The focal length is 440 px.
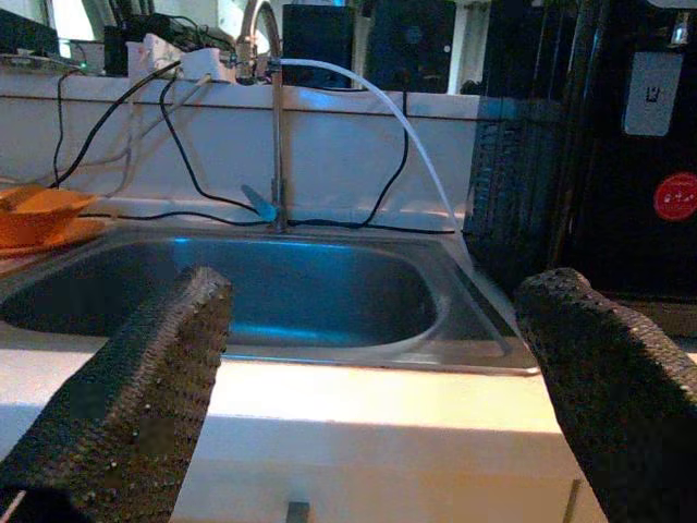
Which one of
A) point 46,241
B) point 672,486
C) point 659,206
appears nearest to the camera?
point 672,486

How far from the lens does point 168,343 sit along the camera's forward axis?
68 mm

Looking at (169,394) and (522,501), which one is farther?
(522,501)

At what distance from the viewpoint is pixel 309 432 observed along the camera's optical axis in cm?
26.7

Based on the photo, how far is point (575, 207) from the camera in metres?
0.377

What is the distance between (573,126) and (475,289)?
0.659ft

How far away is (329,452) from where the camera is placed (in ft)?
0.890

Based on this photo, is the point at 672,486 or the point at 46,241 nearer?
the point at 672,486

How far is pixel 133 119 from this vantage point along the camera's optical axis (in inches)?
27.00

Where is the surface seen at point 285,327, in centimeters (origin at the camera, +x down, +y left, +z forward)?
(11.1, 9.3, 67.4)

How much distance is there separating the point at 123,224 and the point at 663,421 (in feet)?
2.477

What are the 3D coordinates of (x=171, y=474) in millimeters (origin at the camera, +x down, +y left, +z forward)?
(35, 28, 69)

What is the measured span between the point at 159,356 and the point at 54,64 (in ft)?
2.520

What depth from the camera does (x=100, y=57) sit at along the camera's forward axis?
723 millimetres

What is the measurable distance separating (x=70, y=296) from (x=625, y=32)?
61.8 cm

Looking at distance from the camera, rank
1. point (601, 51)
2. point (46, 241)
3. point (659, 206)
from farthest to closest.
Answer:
point (46, 241) > point (659, 206) > point (601, 51)

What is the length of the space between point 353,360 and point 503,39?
0.411 meters

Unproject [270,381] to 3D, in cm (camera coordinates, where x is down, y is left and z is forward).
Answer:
(8.6, 5.1, 29.7)

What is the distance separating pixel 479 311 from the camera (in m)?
0.433

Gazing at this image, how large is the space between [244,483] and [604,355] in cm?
26.9

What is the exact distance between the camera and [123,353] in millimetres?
66

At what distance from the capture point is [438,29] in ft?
2.291
